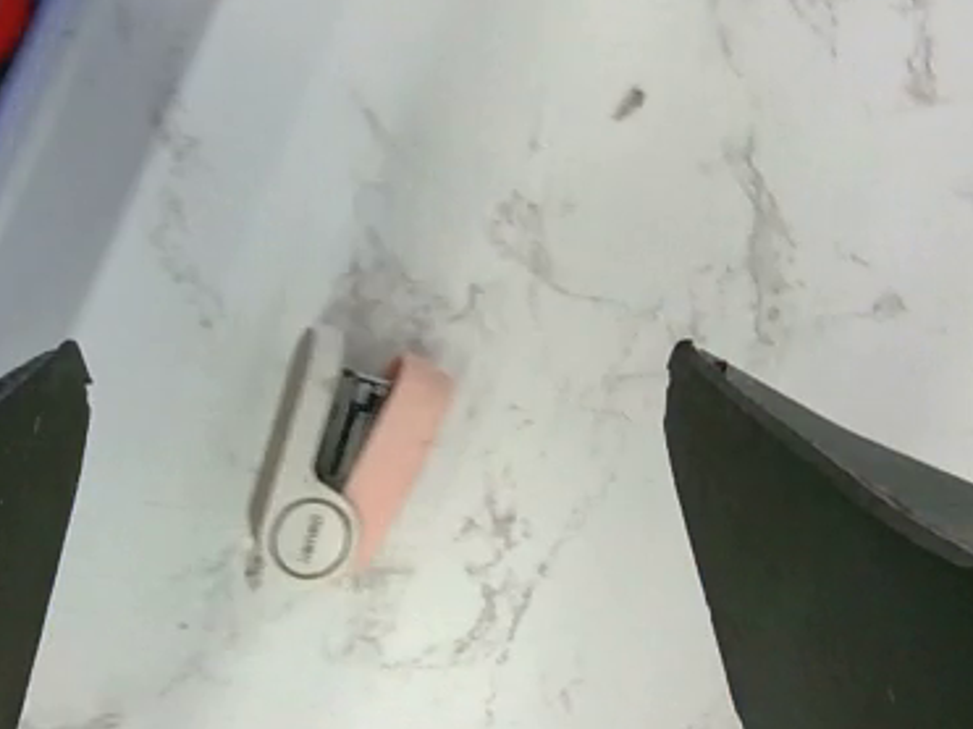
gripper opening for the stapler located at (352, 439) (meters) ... 0.039
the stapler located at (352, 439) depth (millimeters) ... 272
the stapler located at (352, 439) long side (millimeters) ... 56
